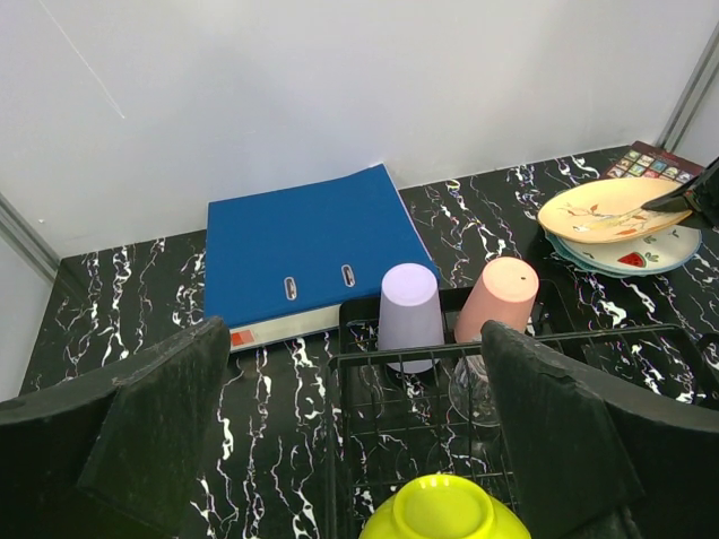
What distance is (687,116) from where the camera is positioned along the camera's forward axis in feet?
2.69

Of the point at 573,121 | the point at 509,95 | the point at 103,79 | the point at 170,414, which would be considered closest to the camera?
the point at 170,414

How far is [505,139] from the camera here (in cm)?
80.2

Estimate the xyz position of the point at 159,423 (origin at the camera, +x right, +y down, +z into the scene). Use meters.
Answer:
(-0.045, 0.035, 0.099)

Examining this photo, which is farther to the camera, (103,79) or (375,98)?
(375,98)

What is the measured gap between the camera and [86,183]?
26.99 inches

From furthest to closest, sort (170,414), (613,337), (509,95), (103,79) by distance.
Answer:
(509,95) > (103,79) > (613,337) > (170,414)

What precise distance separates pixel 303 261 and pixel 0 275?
0.46 m

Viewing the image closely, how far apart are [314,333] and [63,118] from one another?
459 mm

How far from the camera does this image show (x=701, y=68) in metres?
0.77

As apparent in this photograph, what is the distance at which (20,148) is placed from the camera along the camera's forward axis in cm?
62.4

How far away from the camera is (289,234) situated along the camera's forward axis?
2.218 feet

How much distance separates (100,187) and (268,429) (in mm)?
469

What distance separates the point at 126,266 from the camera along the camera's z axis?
75.7cm

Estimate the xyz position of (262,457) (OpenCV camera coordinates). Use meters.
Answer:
(-0.116, 0.225, 0.523)

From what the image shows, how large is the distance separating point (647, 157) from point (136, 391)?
0.97 m

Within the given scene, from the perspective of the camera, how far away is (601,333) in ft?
1.04

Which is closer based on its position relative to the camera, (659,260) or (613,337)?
(613,337)

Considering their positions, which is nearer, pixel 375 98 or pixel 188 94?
pixel 188 94

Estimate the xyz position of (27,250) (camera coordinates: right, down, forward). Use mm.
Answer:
(-541, -31, 713)

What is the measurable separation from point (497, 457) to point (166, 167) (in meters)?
0.63

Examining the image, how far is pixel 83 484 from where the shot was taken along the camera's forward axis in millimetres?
71

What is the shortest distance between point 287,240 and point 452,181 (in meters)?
0.35
